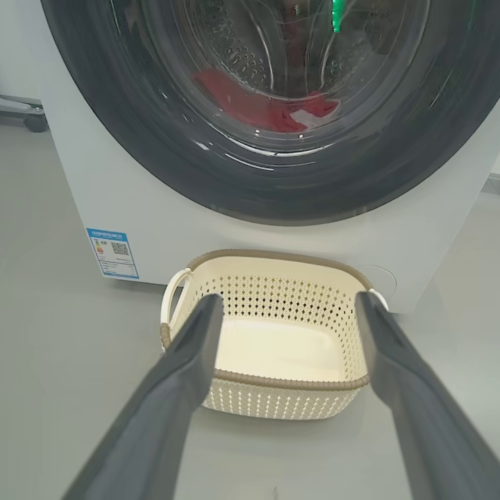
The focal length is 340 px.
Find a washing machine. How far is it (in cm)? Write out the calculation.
Pixel: (285, 126)
Opposite edges: (59, 155), (496, 155)
Size in the image = 496 - 59 = 437 px
True size ≈ 56.5 cm
Depth = focal length * true size / size in the image = 340 * 56.5 / 437 = 44.0 cm
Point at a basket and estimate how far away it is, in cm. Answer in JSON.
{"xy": [291, 365], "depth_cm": 54.7}
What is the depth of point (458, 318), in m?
0.68
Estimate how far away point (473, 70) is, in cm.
32.4
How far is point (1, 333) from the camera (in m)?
0.52
